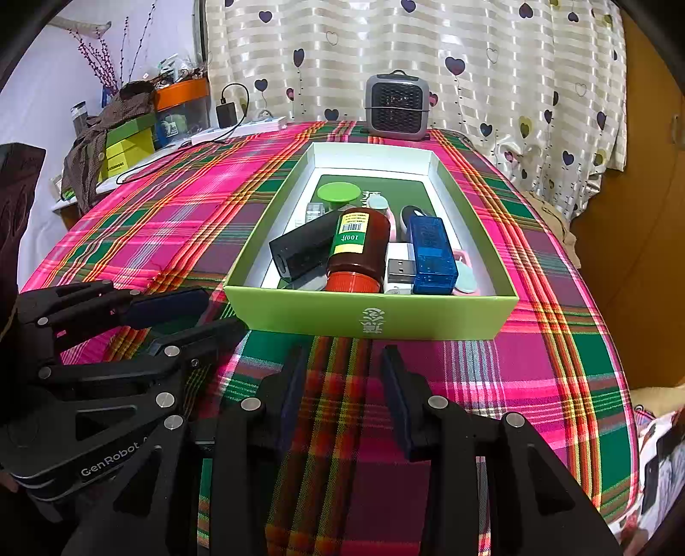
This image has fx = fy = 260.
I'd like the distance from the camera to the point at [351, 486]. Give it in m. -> 0.084 metres.
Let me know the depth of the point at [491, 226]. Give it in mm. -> 213 millimetres.
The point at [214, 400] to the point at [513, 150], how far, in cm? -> 96.6 centimetres.
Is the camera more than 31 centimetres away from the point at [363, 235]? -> No.
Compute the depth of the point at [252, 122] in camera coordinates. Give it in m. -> 0.534 metres.
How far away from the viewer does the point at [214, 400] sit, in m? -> 0.111 metres.
